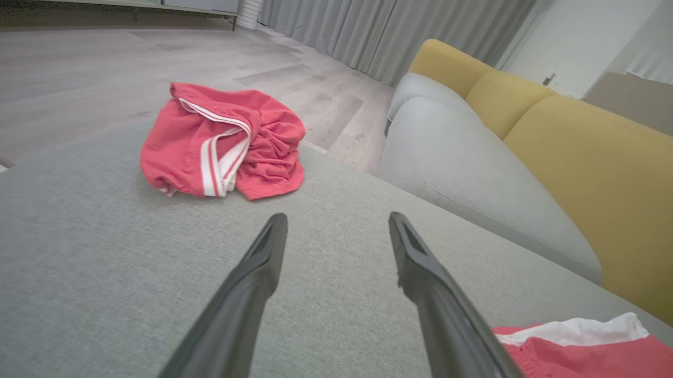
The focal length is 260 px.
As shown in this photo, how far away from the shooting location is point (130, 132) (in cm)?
30.6

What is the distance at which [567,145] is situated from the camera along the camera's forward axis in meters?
1.01

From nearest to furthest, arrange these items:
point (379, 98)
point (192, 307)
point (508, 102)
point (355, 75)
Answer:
point (192, 307) < point (508, 102) < point (379, 98) < point (355, 75)

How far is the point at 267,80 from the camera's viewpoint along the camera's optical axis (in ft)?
5.78

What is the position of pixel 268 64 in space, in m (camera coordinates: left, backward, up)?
(0.556, -2.059, 1.108)

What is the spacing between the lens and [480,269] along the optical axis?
12.58 inches

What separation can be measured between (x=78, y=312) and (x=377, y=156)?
1404 millimetres

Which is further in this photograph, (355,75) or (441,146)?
(355,75)

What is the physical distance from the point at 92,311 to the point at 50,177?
15.2cm

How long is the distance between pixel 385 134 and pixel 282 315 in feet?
5.69

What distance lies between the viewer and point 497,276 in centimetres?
32.1

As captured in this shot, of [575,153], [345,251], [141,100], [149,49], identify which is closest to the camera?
[345,251]

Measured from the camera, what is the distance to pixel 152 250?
0.20 metres

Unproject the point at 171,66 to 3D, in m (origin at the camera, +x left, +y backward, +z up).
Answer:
(0.901, -1.364, 0.735)

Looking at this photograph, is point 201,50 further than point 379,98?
No

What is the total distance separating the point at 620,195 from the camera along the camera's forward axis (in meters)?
0.71

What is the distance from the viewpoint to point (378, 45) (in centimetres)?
325.5

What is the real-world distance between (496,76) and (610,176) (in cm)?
165.4

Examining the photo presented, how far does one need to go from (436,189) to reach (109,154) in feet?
1.89

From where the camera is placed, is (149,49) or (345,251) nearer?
(345,251)

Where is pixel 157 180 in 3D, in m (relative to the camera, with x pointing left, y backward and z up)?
(0.158, -0.224, 0.018)

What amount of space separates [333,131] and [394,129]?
0.40 metres

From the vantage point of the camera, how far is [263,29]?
319.9cm
